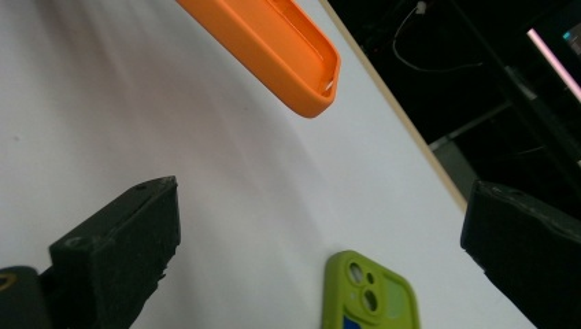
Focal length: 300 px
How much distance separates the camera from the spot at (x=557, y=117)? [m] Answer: Roughly 1.019 meters from the viewpoint.
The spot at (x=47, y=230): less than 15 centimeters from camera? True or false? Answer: true
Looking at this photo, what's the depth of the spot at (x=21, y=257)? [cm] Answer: Estimated at 10.5 centimeters.
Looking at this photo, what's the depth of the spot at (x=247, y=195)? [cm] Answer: Its depth is about 17.8 centimeters.
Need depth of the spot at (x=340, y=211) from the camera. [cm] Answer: 22.2 centimeters, roughly.
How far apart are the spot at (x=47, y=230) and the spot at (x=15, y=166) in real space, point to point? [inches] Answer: About 1.2 inches.
